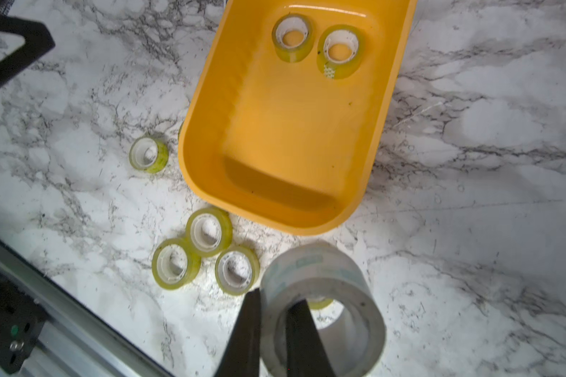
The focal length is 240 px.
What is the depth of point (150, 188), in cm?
29.3
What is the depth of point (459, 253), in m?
0.215
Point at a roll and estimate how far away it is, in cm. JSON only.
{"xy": [208, 224], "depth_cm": 26.9}
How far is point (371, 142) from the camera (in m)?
0.184
